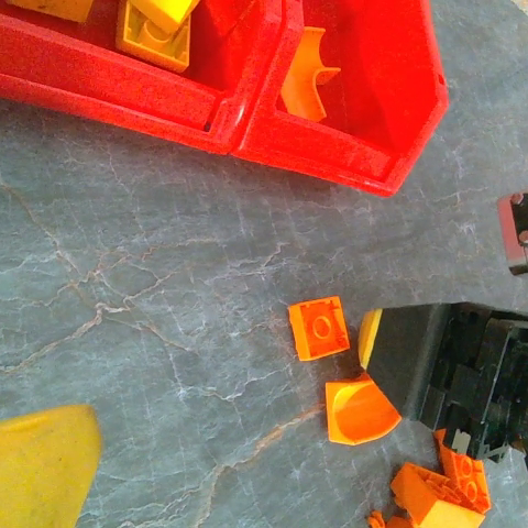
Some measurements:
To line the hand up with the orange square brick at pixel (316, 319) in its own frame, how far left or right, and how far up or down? Right: 4 millimeters / down: 63 millimeters.
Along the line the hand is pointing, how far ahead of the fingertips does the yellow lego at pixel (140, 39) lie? 166 millimeters.
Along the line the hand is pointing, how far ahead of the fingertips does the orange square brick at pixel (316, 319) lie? 139 millimeters.
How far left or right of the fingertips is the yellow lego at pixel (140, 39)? Left: 83 millimeters.
